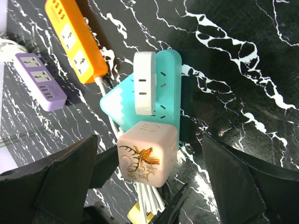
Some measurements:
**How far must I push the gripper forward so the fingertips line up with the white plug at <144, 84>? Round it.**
5 cm

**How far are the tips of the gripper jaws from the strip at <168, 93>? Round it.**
8 cm

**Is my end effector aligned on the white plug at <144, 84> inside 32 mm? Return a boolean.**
true

